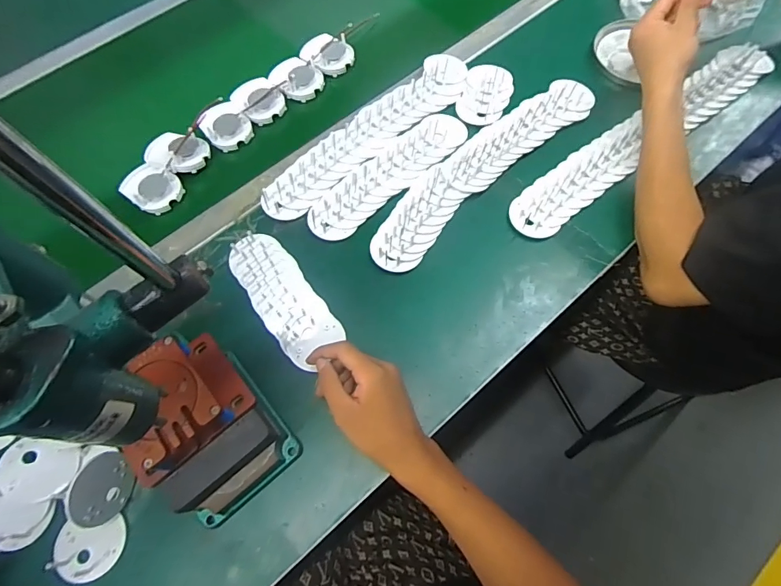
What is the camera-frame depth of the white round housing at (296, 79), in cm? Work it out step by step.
Edge pixels: (279, 63), (315, 97)
True size across the line of sight ≈ 7.2 cm
Apparent size = √((315 − 279)² + (97 − 63)²) = 50 px
Focal length ≈ 430 px
Depth = focal length × true size ÷ apparent size = 430 × 7.2 ÷ 50 = 61.9 cm
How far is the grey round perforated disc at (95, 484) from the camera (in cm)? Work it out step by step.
Edge pixels: (100, 452), (100, 525)
True size across the line of sight ≈ 6.6 cm
Apparent size = 525 − 452 = 73 px
Depth = focal length × true size ÷ apparent size = 430 × 6.6 ÷ 73 = 38.9 cm
